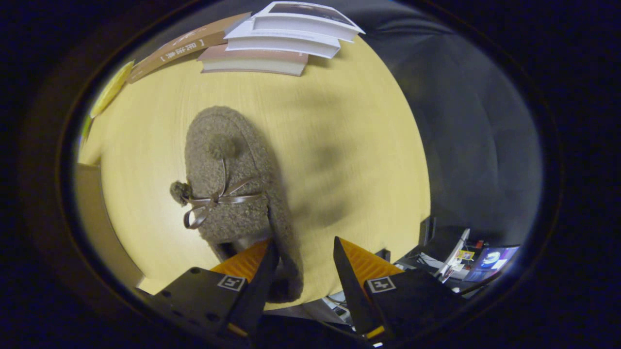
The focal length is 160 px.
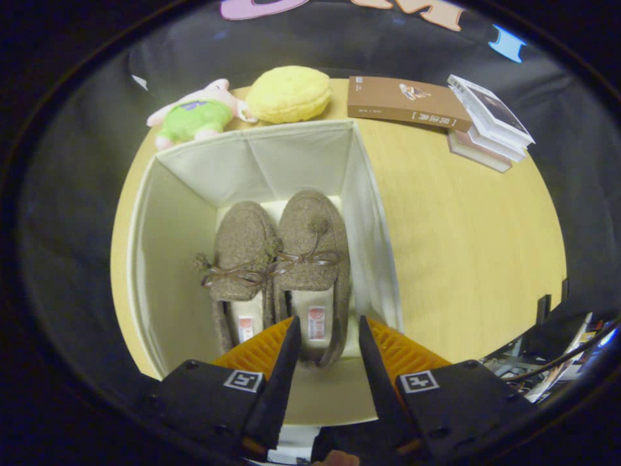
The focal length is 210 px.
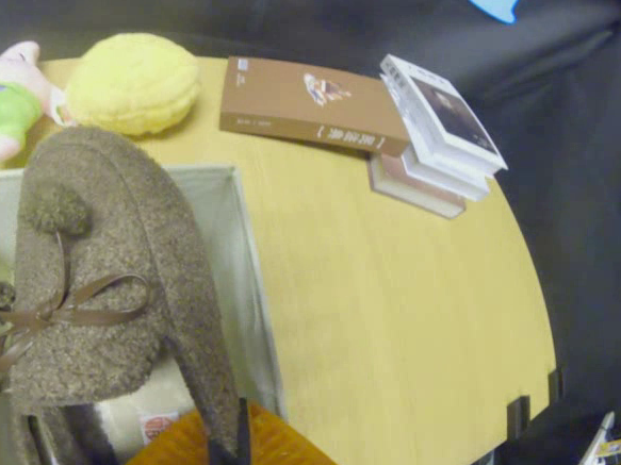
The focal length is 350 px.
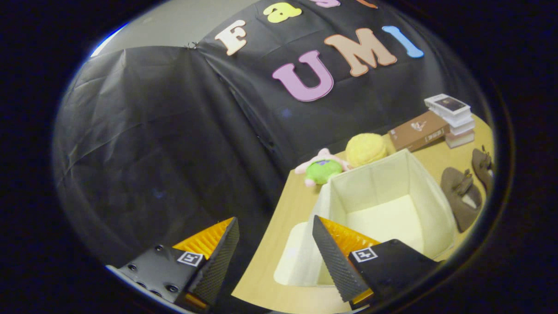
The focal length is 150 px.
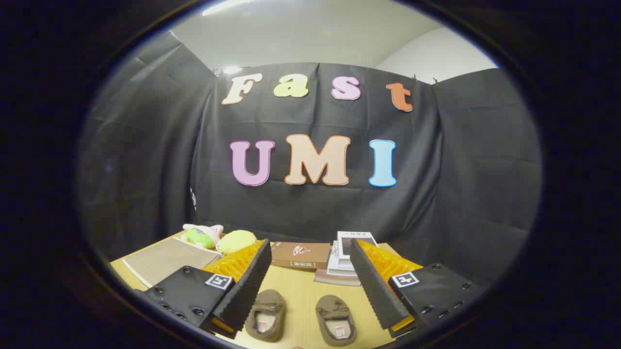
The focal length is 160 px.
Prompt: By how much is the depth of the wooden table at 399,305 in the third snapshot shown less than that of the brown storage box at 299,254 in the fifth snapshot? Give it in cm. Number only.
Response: 14.2

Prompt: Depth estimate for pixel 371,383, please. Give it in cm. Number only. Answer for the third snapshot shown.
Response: 35.3

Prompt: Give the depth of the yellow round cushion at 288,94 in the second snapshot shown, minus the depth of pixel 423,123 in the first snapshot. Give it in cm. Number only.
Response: -33.1

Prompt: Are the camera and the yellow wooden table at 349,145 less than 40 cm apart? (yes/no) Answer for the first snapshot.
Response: yes

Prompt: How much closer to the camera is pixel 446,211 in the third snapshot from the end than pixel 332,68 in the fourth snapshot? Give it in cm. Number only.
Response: 14.6

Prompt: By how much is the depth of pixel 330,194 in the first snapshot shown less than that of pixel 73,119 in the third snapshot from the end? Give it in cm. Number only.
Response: 11.0

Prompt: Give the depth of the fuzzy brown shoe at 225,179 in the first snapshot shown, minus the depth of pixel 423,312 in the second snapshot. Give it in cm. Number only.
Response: -16.2

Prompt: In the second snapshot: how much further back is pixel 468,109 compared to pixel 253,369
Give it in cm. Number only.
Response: 22.8

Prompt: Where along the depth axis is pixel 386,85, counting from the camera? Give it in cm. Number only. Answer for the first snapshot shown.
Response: 25.7

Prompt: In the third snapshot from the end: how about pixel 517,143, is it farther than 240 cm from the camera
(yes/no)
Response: no

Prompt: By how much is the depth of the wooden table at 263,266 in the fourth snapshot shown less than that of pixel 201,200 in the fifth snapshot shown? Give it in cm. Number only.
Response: 60.3

